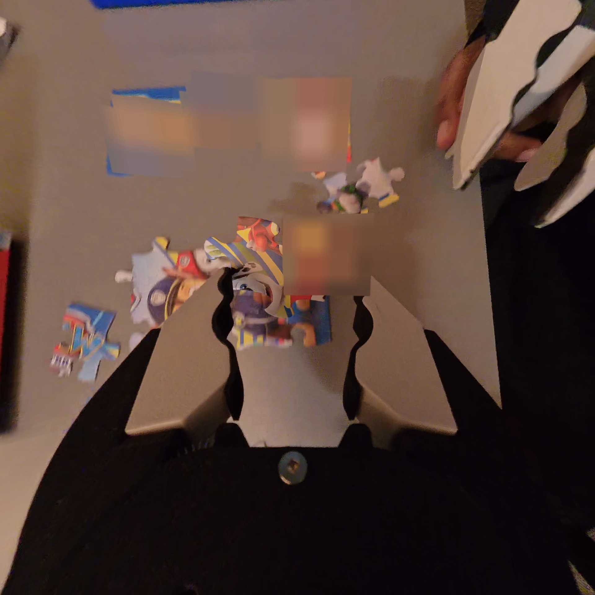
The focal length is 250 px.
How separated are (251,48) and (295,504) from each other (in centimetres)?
35.4

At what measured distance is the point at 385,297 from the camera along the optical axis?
0.361 feet

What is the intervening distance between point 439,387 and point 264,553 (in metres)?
0.06

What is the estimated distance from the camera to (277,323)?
0.22 m

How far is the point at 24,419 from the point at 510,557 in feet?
1.06

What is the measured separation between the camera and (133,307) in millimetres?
222

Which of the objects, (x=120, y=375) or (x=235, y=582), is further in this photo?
(x=120, y=375)

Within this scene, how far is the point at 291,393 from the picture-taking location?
21.0cm

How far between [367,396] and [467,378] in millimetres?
31

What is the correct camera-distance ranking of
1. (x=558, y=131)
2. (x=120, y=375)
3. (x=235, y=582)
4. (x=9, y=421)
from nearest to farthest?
(x=235, y=582), (x=120, y=375), (x=558, y=131), (x=9, y=421)

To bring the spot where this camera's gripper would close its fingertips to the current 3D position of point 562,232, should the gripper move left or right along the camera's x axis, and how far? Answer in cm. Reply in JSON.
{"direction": "right", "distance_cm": 23.8}

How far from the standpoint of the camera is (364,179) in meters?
0.23

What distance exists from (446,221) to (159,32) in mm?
341

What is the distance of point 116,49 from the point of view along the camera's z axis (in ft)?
0.83

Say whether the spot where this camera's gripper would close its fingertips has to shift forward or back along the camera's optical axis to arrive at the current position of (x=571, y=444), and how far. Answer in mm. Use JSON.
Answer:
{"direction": "forward", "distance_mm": 61}

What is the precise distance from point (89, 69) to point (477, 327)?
0.44 metres

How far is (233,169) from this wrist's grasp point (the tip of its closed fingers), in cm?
14.8

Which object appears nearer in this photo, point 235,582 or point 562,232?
point 235,582

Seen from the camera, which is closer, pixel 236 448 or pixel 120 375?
pixel 236 448

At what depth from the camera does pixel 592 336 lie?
7.83 inches

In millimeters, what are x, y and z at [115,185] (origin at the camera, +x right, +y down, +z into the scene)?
(-172, -106, 236)

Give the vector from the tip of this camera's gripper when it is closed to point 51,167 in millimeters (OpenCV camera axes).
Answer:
(-236, -111, 87)

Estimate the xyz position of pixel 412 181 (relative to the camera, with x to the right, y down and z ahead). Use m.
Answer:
(0.105, -0.107, 0.229)

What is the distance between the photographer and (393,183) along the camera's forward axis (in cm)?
23.0

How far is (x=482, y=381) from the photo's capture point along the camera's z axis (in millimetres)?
207

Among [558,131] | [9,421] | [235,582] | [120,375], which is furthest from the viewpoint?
[9,421]

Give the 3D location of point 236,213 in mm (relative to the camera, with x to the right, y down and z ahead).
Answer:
(-56, -77, 230)
